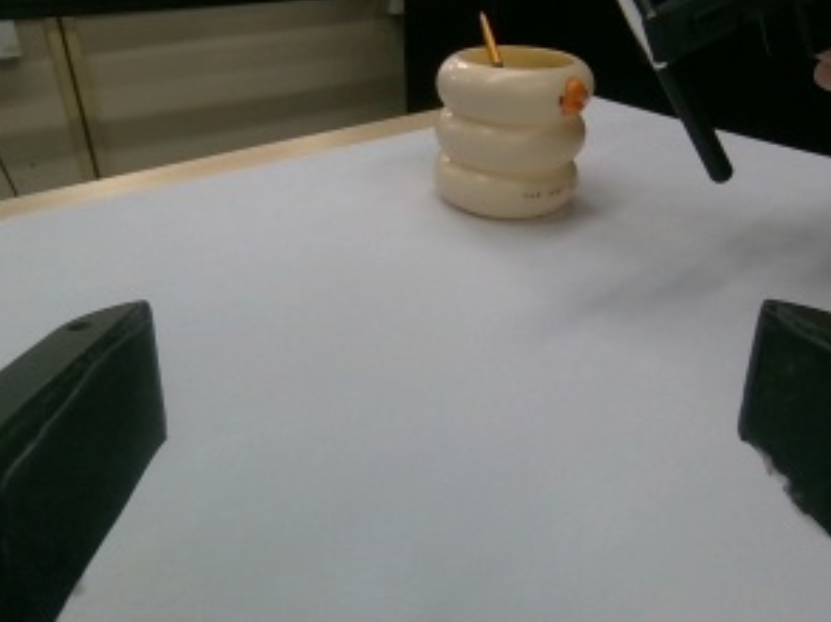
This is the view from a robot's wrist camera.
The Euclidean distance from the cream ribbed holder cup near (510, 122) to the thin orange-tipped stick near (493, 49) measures 3.3 inches.
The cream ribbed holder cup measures 3.9 inches across.
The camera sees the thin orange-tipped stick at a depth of 17.1 inches.
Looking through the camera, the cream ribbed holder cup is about 15.0 inches away.
